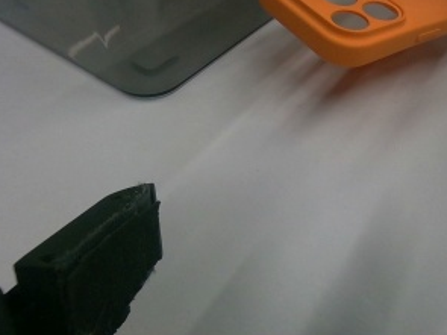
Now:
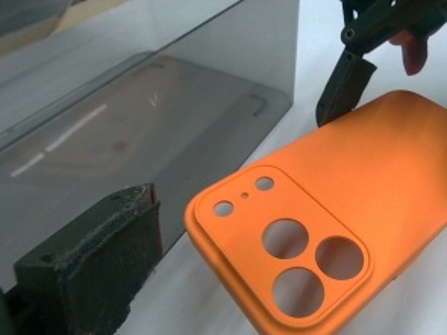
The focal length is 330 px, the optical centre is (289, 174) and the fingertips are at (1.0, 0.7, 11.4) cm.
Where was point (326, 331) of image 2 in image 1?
[373, 41]
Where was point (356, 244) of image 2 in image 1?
[392, 7]
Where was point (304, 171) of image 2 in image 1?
out of view
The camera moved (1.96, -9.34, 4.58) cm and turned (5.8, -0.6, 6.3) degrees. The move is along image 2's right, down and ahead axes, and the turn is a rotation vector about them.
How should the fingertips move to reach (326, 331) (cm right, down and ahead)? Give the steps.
In image 1: (373, 41)
Lens distortion: small
Corrected for the turn = (373, 41) rotated by (-5.8, 0.6, -6.3) degrees = (361, 70)
Parallax in y = 70 - 331 = -261 px
Pixels from centre = 70 - 174 = -104 px
Depth = (focal length * move down - pixels from centre * move ahead) / parallax = (330 * (-9.34) - (-104) * 4.58) / (-261) = (-3082.2 - (-476.32)) / (-261) = -2605.88 / (-261) = 10.0 cm
Right of the camera = (x - centre x) * depth / focal length = (326 - 289) * 10.0 / 330 = 1.1 cm
Down from the camera = (y - centre y) * depth / focal length = (331 - 174) * 10.0 / 330 = 4.8 cm
Offset = (right, down, depth) - fingertips = (1.1, 4.8, 10.0) - (1.0, 0.7, 11.4) = (0.1, 4.1, -1.4) cm
Would closing now pinch that exact spot? no
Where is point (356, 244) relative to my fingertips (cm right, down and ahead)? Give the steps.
In image 1: (392, 7)
Lens distortion: small
Corrected for the turn = (392, 7) rotated by (-5.8, 0.6, -6.3) degrees = (375, 37)
Parallax in y = 37 - 244 = -207 px
Pixels from centre = 37 - 174 = -137 px
Depth = (focal length * move down - pixels from centre * move ahead) / parallax = (330 * (-9.34) - (-137) * 4.58) / (-207) = (-3082.2 - (-627.46)) / (-207) = -2454.74 / (-207) = 11.9 cm
Right of the camera = (x - centre x) * depth / focal length = (356 - 289) * 11.9 / 330 = 2.4 cm
Down from the camera = (y - centre y) * depth / focal length = (244 - 174) * 11.9 / 330 = 2.5 cm
Offset = (right, down, depth) - fingertips = (2.4, 2.5, 11.9) - (1.0, 0.7, 11.4) = (1.4, 1.8, 0.5) cm
Would closing now pinch that exact spot? no
